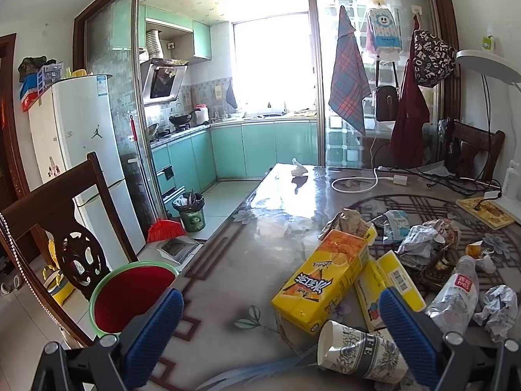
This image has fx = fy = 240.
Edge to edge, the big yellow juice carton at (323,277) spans 6.4 centimeters.
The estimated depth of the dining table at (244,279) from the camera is 34.9 centimeters.
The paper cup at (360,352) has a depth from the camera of 18.8 centimeters.
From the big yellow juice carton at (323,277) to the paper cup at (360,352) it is 10.1 centimeters.
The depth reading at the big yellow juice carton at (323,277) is 26.9 centimeters.
